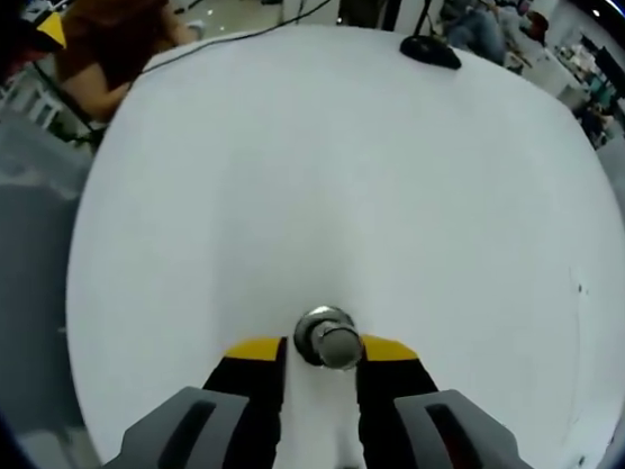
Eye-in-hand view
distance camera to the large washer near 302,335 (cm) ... 12.6
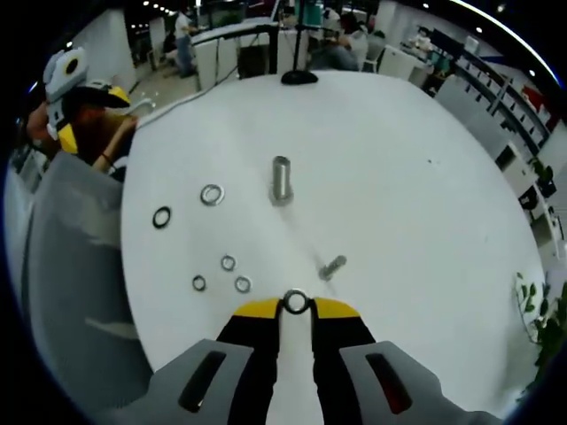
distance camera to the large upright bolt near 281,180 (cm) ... 20.2
